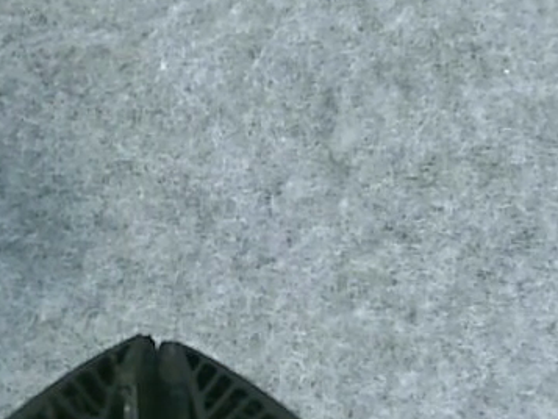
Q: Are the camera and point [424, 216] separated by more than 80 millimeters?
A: yes
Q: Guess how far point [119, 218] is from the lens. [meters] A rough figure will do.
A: 0.17 meters
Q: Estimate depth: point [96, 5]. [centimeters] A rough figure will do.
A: 17 centimeters
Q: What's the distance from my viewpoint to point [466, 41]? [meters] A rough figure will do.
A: 0.18 meters
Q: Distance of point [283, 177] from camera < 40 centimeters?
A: yes
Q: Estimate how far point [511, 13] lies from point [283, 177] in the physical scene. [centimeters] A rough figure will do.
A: 7 centimeters
